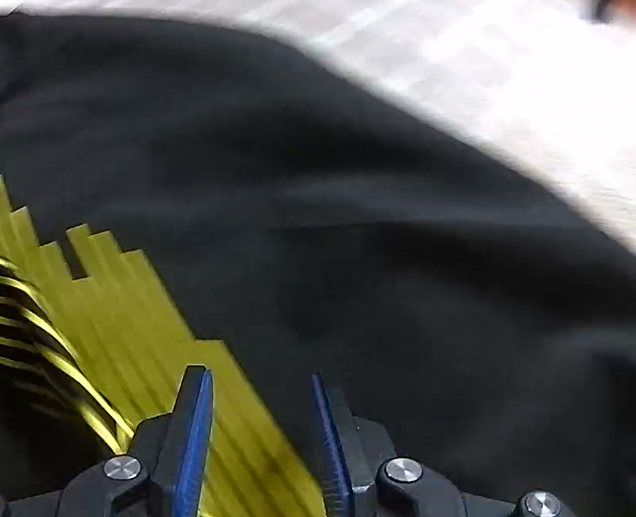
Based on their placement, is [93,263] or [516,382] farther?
[93,263]

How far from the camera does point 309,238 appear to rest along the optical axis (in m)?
0.16

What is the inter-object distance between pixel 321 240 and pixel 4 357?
123 millimetres

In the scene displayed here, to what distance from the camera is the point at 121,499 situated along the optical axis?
6.6 cm

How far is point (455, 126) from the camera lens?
202mm

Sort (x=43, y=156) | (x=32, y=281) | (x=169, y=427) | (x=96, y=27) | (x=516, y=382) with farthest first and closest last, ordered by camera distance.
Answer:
1. (x=96, y=27)
2. (x=43, y=156)
3. (x=32, y=281)
4. (x=516, y=382)
5. (x=169, y=427)

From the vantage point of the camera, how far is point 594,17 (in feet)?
0.87

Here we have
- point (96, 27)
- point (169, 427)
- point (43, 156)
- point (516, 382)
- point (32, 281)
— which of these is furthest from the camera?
point (96, 27)

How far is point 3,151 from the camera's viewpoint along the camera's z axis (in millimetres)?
186

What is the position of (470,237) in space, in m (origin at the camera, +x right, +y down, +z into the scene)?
(0.051, -0.007, 0.150)

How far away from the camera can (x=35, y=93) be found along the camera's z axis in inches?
8.03

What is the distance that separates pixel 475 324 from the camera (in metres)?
0.14

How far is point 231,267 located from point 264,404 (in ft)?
0.16

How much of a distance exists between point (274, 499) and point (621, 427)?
11.3 cm

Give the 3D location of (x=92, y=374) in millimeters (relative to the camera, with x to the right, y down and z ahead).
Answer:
(-73, 39, 137)

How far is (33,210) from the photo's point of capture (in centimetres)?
16.9

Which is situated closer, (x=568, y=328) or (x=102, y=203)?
(x=568, y=328)

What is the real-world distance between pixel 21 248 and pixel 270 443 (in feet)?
0.41

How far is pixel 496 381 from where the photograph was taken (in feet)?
0.43

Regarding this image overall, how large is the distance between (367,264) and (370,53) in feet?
0.42

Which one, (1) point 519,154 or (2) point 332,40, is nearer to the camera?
(1) point 519,154

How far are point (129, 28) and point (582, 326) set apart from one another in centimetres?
24.4

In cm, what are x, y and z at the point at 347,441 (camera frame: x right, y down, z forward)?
(0.7, 3.6, 8.6)
